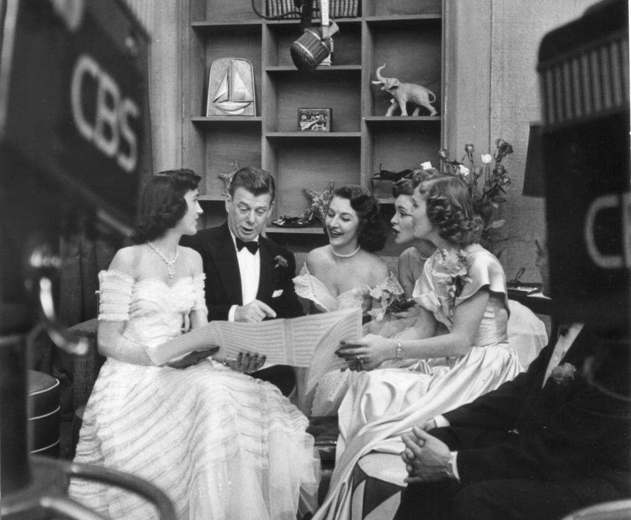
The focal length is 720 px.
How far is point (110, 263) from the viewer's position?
186cm

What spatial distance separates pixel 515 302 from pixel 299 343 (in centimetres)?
57

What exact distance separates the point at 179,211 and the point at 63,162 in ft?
1.11

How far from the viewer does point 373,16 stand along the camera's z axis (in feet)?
6.35

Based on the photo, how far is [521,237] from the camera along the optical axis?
6.05 feet

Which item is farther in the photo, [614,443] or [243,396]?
[243,396]

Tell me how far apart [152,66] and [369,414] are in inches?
43.1

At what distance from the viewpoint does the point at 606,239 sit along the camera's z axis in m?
1.67

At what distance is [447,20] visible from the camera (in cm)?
191

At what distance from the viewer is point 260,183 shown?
77.9 inches

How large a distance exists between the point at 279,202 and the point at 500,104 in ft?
2.12

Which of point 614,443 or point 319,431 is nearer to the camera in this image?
point 614,443

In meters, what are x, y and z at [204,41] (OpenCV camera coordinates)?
(-0.30, -0.59, 1.92)

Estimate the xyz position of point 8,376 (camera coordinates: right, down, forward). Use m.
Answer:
(-0.74, 0.28, 1.73)

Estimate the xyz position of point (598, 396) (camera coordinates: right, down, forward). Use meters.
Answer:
(0.66, 0.32, 1.68)

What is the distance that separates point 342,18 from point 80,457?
1.35 m

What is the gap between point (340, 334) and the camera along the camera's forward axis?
190 cm

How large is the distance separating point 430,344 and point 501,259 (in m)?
0.30

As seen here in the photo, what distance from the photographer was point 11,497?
1639 millimetres

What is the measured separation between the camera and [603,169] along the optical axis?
5.47ft
